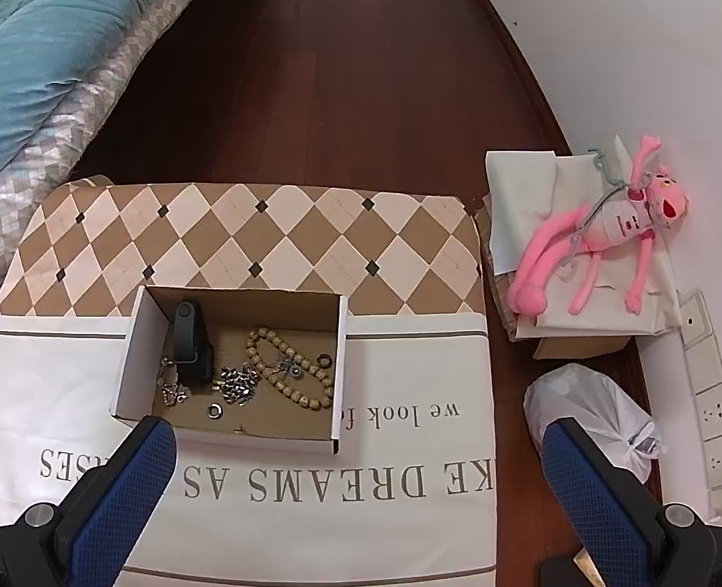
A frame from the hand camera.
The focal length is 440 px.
Operator: Camera distance of the pink plush toy at 605,238? A rough figure will do.
Robot: 759 millimeters
Operator: I need the actual distance from the pink plush toy at 605,238 to the white plastic bag at 590,410, not the on-screen one. A rough figure will do.
Robot: 327 millimeters
Operator: Need depth of the open cardboard box at 131,359 from the camera. A rough figure will do.
Robot: 327 millimeters
Operator: Work out which of the white plastic bag at 590,410 and the cloth-covered table at 404,495 is closer to the camera.
Robot: the cloth-covered table
